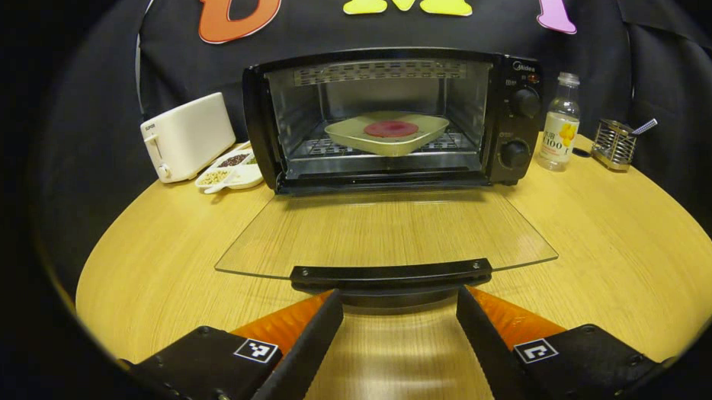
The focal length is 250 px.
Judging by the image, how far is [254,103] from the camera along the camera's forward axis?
0.233m

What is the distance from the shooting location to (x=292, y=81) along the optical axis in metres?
0.262

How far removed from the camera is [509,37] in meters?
0.427

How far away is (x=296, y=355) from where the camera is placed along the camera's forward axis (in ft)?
0.254

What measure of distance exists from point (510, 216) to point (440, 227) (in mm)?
92

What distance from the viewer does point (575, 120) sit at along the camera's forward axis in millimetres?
249

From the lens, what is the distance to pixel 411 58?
189 mm

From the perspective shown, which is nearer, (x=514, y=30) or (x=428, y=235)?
(x=428, y=235)

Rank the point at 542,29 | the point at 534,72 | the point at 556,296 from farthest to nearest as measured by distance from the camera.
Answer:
the point at 542,29
the point at 534,72
the point at 556,296

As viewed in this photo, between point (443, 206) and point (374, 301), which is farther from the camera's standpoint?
point (443, 206)

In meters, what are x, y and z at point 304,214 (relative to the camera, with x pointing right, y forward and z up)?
(-0.065, 0.298, -0.020)

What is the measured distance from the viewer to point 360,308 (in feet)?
0.576

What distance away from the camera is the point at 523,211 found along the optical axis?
24.7cm

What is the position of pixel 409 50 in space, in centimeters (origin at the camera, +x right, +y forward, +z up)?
(4.3, 18.5, 16.0)

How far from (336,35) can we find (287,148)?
17.09 inches

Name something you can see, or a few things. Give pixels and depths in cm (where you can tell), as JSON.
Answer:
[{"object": "white toaster", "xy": [187, 135]}, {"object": "wire holder", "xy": [614, 145]}, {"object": "round wooden table", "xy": [627, 255]}, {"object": "divided snack dish", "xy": [232, 174], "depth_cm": 38.6}, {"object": "black electric oven", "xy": [521, 119], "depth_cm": 20.9}, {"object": "pale tray", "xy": [346, 133]}]

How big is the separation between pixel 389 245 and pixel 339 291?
0.089 metres

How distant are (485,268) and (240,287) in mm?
218
